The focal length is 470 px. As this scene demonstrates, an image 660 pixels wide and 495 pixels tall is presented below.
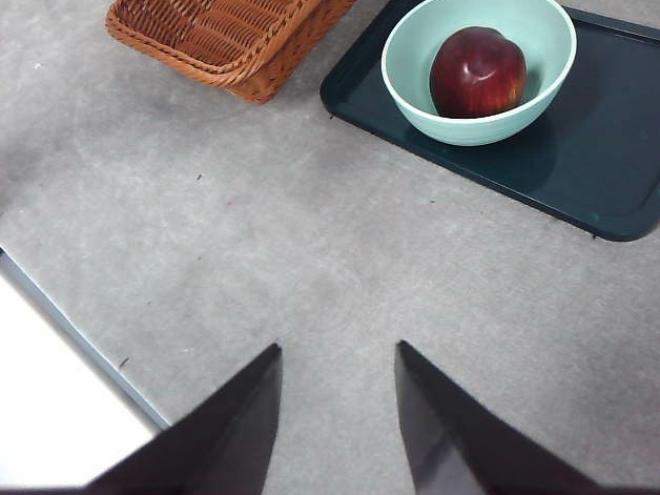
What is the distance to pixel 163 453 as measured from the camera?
0.075m

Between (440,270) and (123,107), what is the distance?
35.2 centimetres

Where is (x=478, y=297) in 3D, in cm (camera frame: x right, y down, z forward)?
(9.3, 3.2, 29.5)

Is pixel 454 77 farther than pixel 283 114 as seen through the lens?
No

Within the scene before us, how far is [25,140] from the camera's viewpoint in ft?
1.603

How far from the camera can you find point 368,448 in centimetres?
27.6

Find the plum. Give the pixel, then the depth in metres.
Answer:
[477,71], 0.298 metres

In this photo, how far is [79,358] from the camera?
36.1cm

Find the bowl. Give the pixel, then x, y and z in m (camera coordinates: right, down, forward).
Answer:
[405,67], at (0.054, -0.129, 0.338)

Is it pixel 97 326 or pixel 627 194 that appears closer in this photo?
pixel 627 194

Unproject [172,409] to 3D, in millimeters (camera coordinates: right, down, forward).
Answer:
(-105, 108, 320)

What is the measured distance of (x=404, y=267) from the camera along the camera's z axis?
1.041 ft

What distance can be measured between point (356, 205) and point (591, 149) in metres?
0.160

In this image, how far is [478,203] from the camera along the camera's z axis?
0.322 m

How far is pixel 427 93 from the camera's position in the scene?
352mm

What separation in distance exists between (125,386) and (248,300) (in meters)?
0.106

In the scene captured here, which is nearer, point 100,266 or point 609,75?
point 609,75

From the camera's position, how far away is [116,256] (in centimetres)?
39.0

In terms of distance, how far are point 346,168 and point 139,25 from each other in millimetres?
259
